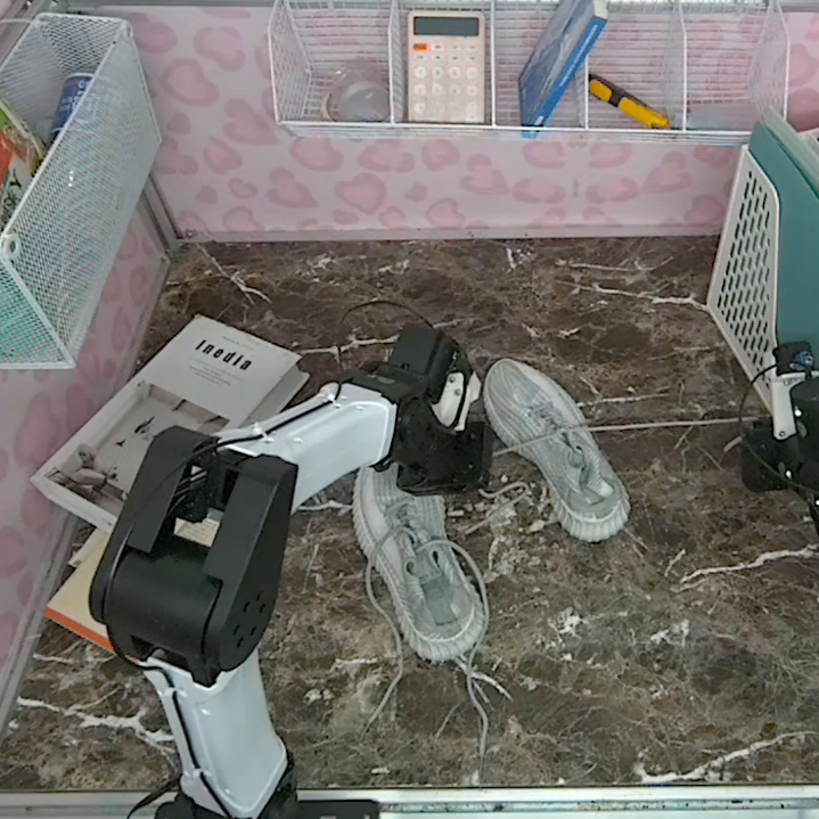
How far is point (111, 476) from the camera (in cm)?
93.7
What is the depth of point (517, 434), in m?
0.989
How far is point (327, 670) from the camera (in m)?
0.851
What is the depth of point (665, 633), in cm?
87.1
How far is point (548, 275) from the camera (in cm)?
119.1
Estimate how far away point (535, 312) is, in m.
1.146
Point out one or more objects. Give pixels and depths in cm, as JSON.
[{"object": "white pink calculator", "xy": [445, 51], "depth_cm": 96.4}, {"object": "clear glass bowl", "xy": [355, 101], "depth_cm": 95.8}, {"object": "white wire side basket", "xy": [32, 299], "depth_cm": 74.5}, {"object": "yellow black utility knife", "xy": [637, 107], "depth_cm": 99.1}, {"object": "blue book in shelf", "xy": [566, 42], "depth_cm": 90.3}]
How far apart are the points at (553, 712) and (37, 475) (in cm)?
61.9
